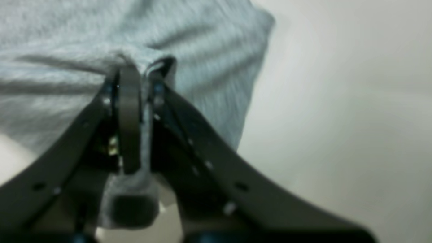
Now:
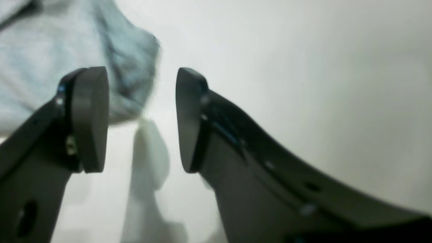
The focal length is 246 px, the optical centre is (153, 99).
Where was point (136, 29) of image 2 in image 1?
[255, 8]
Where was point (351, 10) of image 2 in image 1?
[416, 51]
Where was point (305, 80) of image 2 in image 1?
[374, 91]
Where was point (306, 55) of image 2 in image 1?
[379, 73]
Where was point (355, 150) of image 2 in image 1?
[396, 151]
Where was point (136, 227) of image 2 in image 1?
hidden
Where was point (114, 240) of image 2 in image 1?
hidden
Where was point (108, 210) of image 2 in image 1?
hidden
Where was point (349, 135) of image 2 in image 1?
[394, 139]
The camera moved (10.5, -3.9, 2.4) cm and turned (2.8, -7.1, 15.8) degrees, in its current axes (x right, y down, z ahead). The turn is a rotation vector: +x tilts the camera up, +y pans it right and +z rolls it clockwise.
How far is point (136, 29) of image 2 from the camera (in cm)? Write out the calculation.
Match in image 1: (255, 8)
Lens distortion: small
Corrected for the turn = (255, 8) rotated by (-2.8, 7.1, -15.8) degrees = (261, -12)
Disparity in x = 261 - 136 = 125 px
Pixels from centre = 261 - 153 = 108 px
Depth = (focal length × move right - pixels from centre × move ahead) / disparity = (246 × 10.5 - 108 × 2.4) / 125 = (2583 - 259.2) / 125 = 2323.8 / 125 = 18.6 cm
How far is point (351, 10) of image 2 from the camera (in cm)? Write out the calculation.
Match in image 1: (416, 51)
Lens distortion: too large to triangulate
Estimated depth ≈ 16.6 cm
